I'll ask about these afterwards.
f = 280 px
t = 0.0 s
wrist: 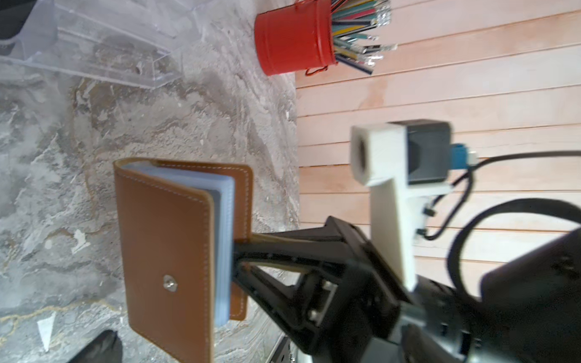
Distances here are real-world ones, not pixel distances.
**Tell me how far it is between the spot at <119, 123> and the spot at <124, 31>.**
6.8 centimetres

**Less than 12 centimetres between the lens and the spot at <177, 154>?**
no

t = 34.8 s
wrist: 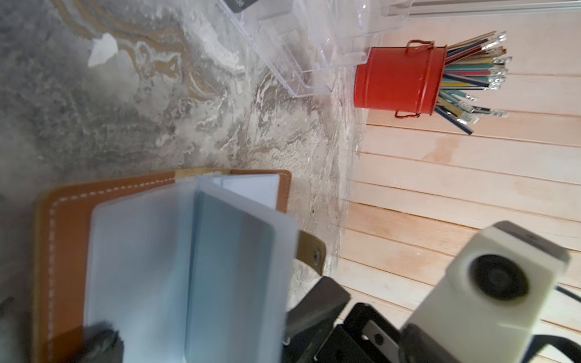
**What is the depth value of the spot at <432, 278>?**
69.3 centimetres

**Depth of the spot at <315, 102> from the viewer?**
29.6 centimetres

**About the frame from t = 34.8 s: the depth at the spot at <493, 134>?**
66.0 centimetres

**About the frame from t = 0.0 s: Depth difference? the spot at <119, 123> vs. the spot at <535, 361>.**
3.7 centimetres

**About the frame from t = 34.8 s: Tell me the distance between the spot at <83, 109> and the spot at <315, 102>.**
23.7 centimetres

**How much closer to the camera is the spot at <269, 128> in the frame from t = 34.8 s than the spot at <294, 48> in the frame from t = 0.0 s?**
21.8 centimetres

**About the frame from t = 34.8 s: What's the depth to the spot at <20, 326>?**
7.6 centimetres

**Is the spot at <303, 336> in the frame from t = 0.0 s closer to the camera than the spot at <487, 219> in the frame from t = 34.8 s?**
yes

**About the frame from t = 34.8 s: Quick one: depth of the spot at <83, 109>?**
8.3 centimetres

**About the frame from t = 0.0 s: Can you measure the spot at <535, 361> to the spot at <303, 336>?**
11.9 centimetres

